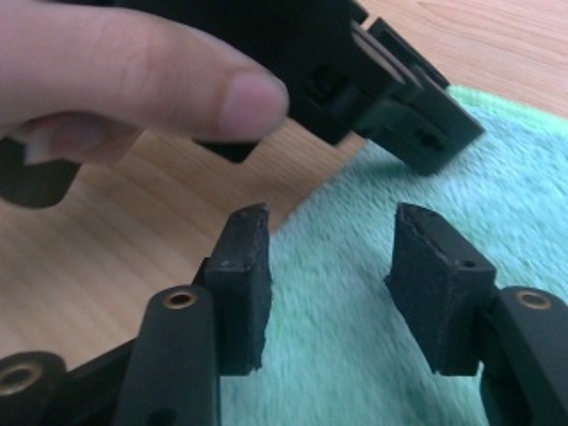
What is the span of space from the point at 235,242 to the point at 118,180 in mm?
91

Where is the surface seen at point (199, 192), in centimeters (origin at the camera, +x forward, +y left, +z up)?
(15.3, 3.3, 0.8)

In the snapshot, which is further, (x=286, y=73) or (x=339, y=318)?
(x=339, y=318)

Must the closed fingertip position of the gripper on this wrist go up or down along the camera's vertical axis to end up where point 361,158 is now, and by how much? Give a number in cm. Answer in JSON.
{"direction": "up", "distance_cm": 2.8}

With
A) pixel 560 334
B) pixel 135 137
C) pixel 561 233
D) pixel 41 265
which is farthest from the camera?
pixel 41 265

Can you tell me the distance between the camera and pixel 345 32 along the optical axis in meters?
0.069

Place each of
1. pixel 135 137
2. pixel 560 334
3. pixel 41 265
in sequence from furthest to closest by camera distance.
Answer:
1. pixel 41 265
2. pixel 135 137
3. pixel 560 334

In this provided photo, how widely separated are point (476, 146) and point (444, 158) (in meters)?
0.041

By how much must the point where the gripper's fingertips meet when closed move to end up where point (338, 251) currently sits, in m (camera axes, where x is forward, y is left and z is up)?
(0.019, -0.005, -0.007)

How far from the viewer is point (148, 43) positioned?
0.058 m

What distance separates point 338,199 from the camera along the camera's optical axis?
142mm

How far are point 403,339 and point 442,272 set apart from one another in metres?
0.035

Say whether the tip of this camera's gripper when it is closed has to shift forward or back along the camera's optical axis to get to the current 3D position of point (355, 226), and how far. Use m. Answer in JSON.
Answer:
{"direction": "forward", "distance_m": 0.023}

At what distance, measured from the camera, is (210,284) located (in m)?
0.085

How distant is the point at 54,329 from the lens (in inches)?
5.14

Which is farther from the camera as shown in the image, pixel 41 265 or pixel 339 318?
pixel 41 265

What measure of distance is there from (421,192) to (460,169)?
0.056ft

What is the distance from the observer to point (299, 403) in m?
0.107

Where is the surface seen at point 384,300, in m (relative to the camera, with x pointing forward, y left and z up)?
(0.119, -0.031, -0.027)

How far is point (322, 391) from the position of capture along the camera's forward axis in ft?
0.354

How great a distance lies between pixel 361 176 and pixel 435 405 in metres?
0.080

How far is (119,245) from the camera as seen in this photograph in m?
0.145

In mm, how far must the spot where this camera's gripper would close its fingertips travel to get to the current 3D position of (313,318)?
28

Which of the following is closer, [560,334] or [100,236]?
[560,334]

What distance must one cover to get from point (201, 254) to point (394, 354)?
72mm

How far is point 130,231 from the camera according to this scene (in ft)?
0.485

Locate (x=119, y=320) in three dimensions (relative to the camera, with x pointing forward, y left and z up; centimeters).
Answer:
(12.9, 5.4, -3.5)
